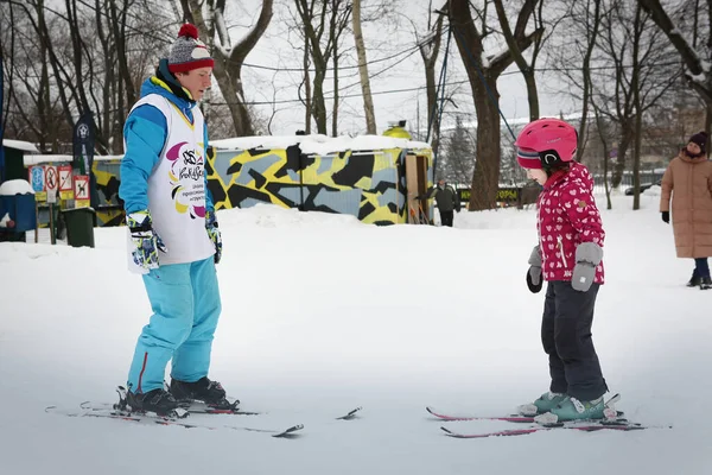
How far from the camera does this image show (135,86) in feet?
119

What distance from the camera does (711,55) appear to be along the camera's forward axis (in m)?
18.1

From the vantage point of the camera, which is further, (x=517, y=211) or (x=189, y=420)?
(x=517, y=211)

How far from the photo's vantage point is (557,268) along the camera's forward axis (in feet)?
11.9

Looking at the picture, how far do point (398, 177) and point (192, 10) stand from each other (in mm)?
8654

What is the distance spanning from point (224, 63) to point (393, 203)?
902 cm

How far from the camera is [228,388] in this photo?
4.59 meters

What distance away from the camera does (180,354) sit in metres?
4.07

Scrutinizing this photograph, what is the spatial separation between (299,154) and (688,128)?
143 ft

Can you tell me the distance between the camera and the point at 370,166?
18.5 meters

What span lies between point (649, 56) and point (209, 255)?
85.3ft

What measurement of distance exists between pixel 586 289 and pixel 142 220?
7.11ft

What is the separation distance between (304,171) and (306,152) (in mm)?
504

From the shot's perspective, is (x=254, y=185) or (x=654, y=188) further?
(x=654, y=188)

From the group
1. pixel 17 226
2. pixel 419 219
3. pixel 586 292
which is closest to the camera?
pixel 586 292

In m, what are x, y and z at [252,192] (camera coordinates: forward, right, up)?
(19.23, -2.76, 1.18)

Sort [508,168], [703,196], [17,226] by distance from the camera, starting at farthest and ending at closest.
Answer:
1. [508,168]
2. [17,226]
3. [703,196]

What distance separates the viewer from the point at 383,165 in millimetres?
18375

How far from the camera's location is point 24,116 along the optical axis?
3200 centimetres

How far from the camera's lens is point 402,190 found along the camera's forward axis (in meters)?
18.6

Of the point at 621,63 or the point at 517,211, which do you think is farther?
the point at 621,63

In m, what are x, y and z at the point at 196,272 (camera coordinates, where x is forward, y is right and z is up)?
(3.98, -0.88, -0.19)

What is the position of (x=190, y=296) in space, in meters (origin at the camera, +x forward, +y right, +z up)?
(3.80, -0.87, -0.31)
